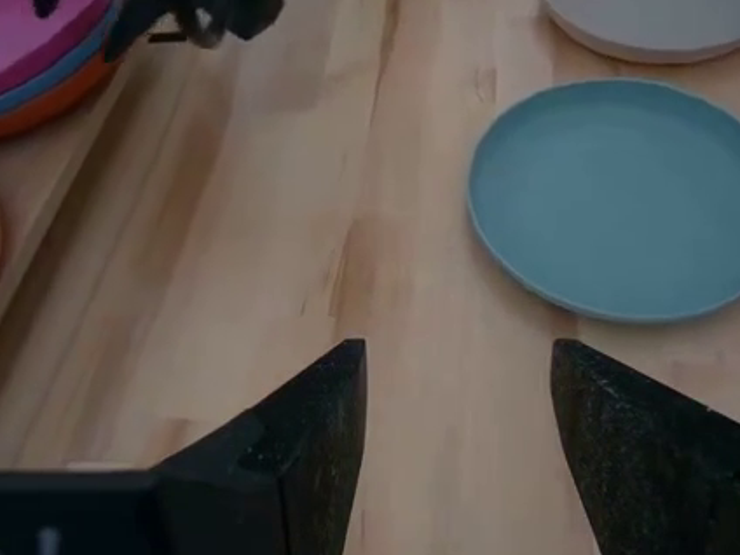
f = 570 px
Depth-wise, of the wooden bench near (379, 248) and pixel (119, 177), the nearer is the wooden bench near (379, 248).
Depth-wise, of pixel (362, 534) and pixel (674, 531), the nearer is pixel (674, 531).
Depth-wise, of pixel (342, 77) and pixel (470, 316), the nearer is pixel (470, 316).
Depth-wise, of pixel (430, 466) and pixel (201, 75), the nearer is pixel (430, 466).
Straight-line distance, pixel (430, 466) to pixel (342, 77): 12 inches.
The distance of pixel (119, 177) from the wooden bench near (379, 248) is about 8 inches.
